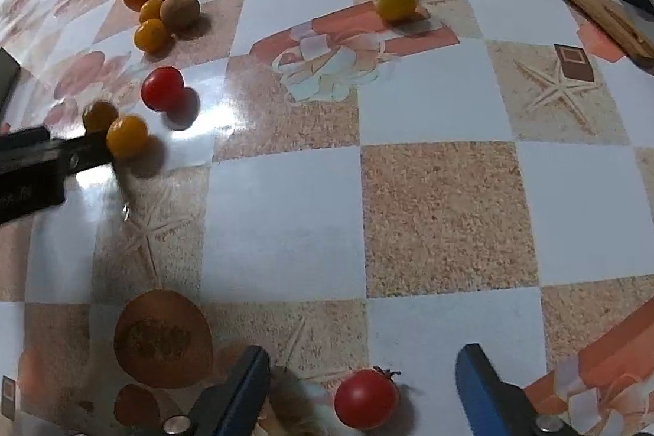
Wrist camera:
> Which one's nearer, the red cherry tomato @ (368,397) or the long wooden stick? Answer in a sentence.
Looking at the red cherry tomato @ (368,397) and the long wooden stick, the camera sits closer to the red cherry tomato.
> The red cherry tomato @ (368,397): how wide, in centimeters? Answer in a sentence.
The width across the red cherry tomato @ (368,397) works out to 2.1 cm.
